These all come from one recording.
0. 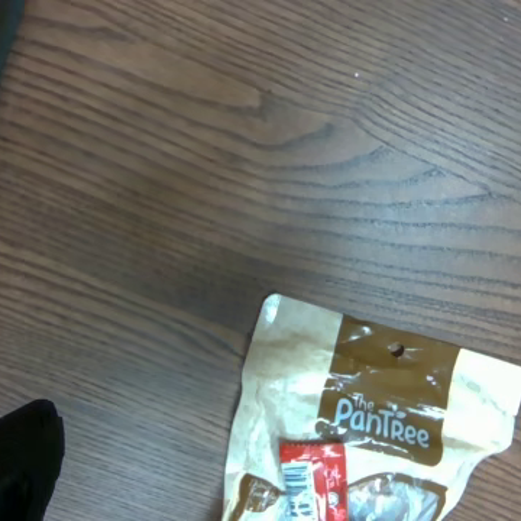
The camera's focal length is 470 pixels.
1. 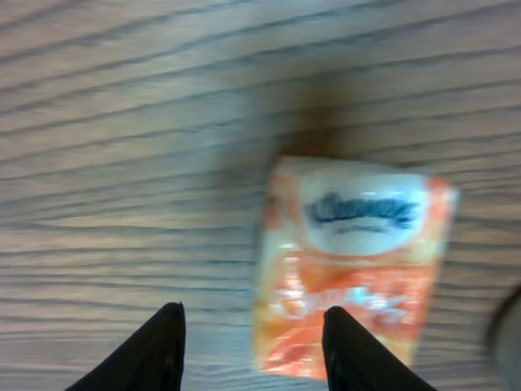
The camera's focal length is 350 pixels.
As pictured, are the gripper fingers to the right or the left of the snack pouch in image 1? Left.
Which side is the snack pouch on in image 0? Right.
